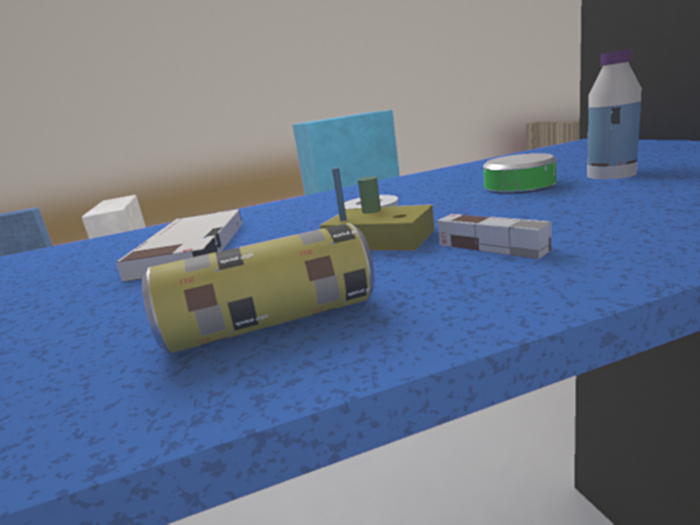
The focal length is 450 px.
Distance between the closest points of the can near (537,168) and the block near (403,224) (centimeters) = 14.6 cm
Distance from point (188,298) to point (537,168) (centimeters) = 42.5 cm
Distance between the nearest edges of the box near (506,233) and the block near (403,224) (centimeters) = 1.8 cm
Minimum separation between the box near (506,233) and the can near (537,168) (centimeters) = 17.1 cm
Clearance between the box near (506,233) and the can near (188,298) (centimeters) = 10.1 cm
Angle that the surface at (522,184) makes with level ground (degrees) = 90 degrees
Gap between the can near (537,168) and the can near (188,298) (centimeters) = 29.0 cm
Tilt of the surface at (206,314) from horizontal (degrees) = 90 degrees
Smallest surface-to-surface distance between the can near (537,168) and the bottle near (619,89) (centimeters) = 4.2 cm
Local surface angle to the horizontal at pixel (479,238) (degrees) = 90 degrees
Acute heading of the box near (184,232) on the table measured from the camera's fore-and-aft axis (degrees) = 0 degrees
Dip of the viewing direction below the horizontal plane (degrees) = 19 degrees
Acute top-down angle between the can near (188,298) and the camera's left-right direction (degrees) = 18 degrees
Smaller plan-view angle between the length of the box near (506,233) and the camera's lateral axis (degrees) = 47 degrees
